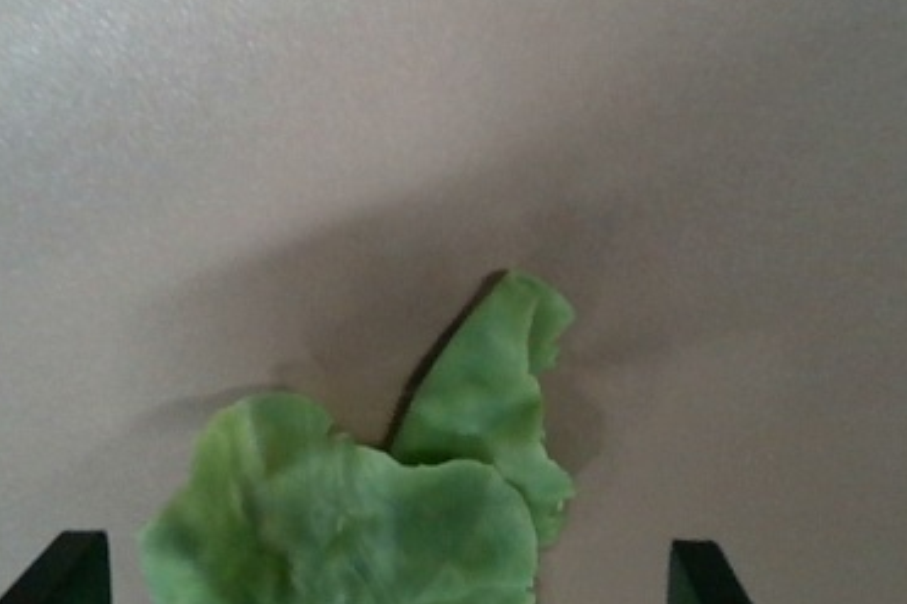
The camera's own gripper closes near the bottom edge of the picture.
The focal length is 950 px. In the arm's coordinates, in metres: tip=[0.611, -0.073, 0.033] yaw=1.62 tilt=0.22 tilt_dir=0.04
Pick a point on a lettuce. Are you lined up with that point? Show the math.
Lettuce: pixel (372, 570)
Where the gripper would land: (398, 506)
Gap right in the picture ≈ -0.006 m
Gap up in the picture ≈ -0.016 m
Picture right, in the arm's axes = (cos(yaw), sin(yaw)) = (cos(1.62), sin(1.62)) = (-0.049, 0.999)
Picture up, in the arm's axes = (-sin(yaw), cos(yaw)) = (-0.999, -0.049)
Move = gap right · picture right + gap up · picture up = -0.006 · (-0.049, 0.999) + (-0.016) · (-0.999, -0.049) = (0.016, -0.005) m
New position = tip + move = (0.611, -0.073) + (0.016, -0.005) = (0.627, -0.078) m
Distance to move = √(0.016² + (-0.005)²) = 0.017 m
Lined up (within 0.02 m)? 0.017 < 0.02, so yes
